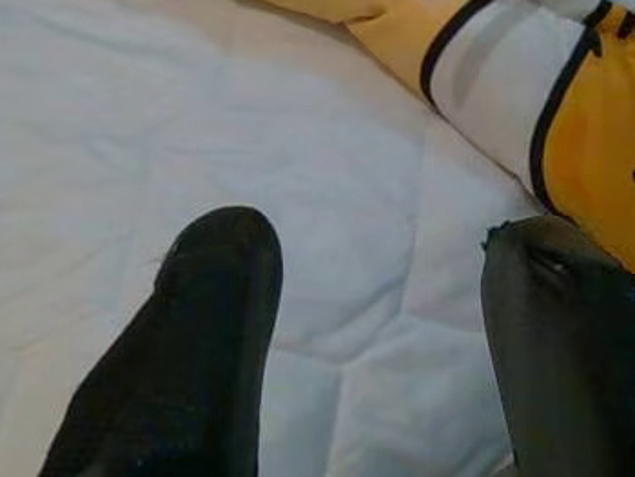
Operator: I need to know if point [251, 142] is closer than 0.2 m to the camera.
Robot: no
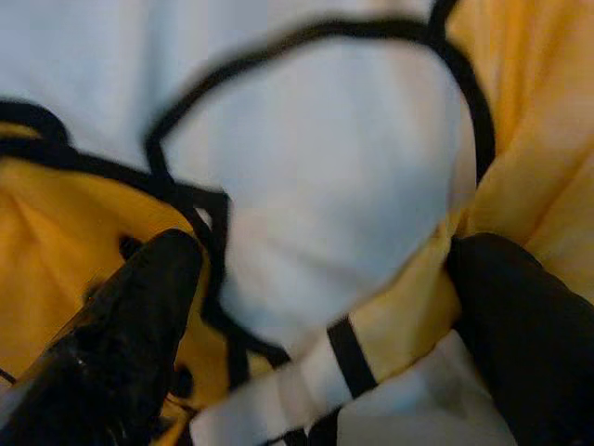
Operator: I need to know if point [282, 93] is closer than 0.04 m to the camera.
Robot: no
